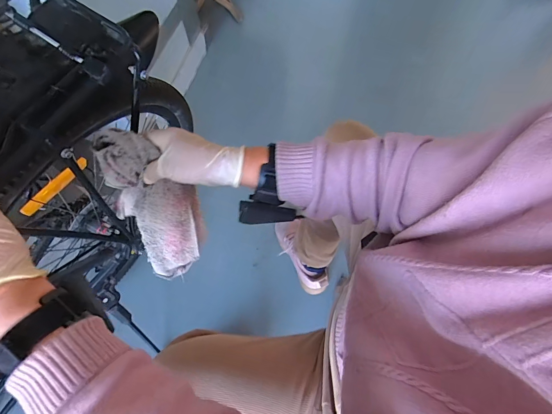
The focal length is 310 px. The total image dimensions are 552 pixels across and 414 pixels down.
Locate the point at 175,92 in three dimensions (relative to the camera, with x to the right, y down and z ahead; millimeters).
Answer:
(-202, -230, 629)

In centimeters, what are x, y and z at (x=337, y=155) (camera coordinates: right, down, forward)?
(6.9, -5.8, 34.9)

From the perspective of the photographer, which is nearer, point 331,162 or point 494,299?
point 494,299

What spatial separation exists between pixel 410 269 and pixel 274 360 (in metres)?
0.29

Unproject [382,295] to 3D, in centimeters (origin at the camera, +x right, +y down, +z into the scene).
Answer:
(10.8, 9.0, 31.7)

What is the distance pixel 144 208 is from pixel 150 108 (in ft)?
0.89

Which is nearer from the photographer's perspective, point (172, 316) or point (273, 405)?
point (273, 405)

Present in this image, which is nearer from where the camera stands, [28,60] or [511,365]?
[511,365]

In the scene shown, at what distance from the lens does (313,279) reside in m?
0.85

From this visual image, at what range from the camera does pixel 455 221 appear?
0.25 m

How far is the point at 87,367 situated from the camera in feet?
0.72

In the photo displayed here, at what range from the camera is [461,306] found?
0.726ft

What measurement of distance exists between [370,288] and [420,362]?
10.3 centimetres

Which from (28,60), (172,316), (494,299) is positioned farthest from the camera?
(172,316)

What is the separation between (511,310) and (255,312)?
0.81 meters

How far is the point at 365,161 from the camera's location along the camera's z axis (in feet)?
1.13

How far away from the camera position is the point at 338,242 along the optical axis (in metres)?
0.76

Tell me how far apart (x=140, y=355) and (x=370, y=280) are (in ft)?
0.77

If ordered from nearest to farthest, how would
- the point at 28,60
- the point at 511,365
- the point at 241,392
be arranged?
the point at 511,365 → the point at 28,60 → the point at 241,392

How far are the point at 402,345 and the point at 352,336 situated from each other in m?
0.07

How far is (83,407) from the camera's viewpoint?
20.4cm

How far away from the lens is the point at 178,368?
394 millimetres

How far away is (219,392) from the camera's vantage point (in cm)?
39.3
